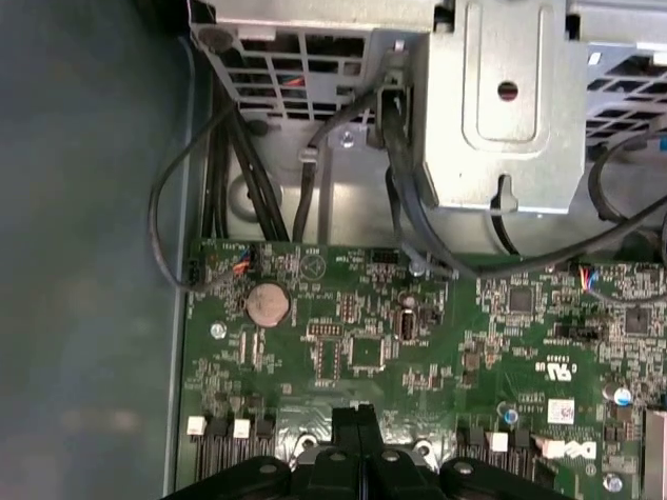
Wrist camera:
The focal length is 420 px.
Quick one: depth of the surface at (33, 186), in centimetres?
9.9 centimetres
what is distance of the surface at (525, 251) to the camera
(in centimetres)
21.7 centimetres
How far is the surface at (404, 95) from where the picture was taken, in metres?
0.145 metres
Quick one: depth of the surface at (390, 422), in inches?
7.9 inches
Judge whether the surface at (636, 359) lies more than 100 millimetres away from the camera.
Yes
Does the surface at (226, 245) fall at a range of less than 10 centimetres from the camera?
No
